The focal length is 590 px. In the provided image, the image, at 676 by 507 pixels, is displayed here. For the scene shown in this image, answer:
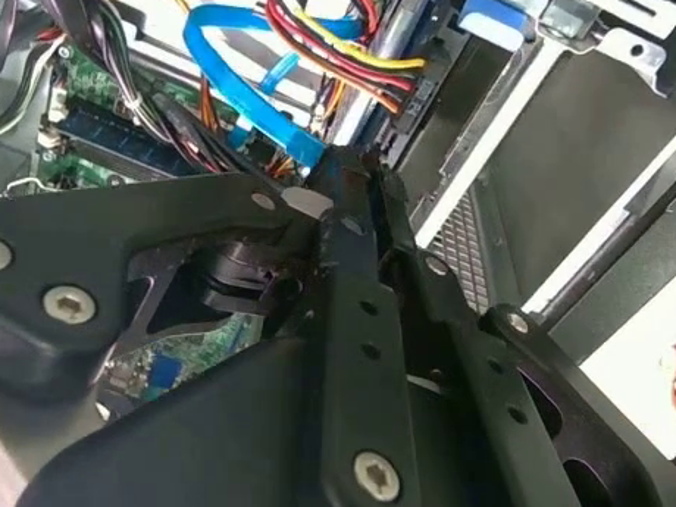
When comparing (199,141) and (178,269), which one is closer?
(178,269)

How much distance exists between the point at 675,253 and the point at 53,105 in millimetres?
308

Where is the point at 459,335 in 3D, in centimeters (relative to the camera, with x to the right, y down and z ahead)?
(2.0, 1.4, 9.8)

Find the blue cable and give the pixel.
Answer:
(231, 87)

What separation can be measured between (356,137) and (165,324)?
0.336 ft

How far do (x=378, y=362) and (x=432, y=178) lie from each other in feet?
0.368

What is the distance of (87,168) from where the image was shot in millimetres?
354

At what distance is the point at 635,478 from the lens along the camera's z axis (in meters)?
0.092

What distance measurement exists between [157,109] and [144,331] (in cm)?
19.2

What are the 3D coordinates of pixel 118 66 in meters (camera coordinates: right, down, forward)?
(-0.093, -0.079, 0.239)

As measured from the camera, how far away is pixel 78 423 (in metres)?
0.068

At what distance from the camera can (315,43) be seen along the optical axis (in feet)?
0.525

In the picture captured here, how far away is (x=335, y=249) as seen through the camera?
0.108 m

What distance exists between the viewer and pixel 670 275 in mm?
171

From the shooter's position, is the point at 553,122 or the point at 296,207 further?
the point at 553,122

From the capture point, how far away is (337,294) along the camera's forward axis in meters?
0.089

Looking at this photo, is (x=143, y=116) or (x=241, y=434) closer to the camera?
(x=241, y=434)

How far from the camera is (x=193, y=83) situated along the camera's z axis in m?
0.323
